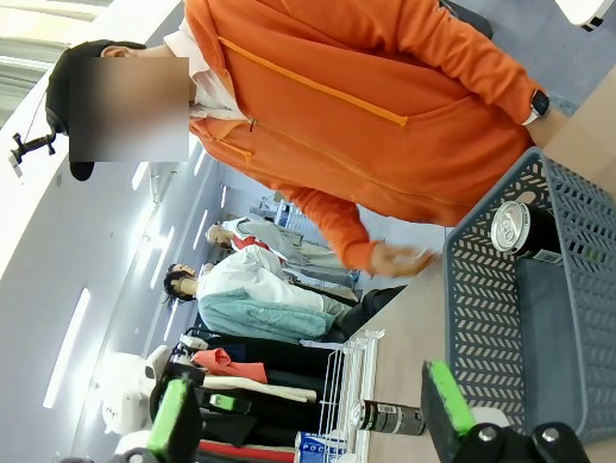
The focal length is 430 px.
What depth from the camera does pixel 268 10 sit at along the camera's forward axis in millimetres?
555

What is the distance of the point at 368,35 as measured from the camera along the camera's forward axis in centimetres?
56.0

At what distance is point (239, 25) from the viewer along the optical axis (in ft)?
1.851

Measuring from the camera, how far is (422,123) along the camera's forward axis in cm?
62.9

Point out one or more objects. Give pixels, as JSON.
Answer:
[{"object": "basket", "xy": [557, 330]}]

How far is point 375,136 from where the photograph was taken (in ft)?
2.124

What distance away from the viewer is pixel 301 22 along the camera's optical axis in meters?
0.560

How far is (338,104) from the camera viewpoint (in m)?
0.618

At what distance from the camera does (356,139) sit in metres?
0.653

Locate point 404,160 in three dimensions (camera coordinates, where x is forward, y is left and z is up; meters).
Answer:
(0.663, -0.152, 0.112)

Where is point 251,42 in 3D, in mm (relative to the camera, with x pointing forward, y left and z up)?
(571, 80, 267)
